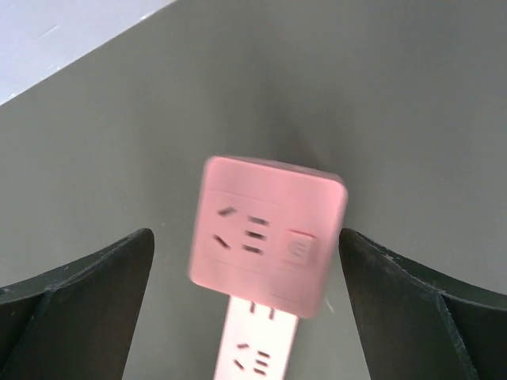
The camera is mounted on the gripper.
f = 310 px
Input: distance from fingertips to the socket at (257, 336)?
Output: around 0.087m
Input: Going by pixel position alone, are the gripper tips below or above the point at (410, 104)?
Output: below
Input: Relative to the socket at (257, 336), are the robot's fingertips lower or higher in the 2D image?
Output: higher
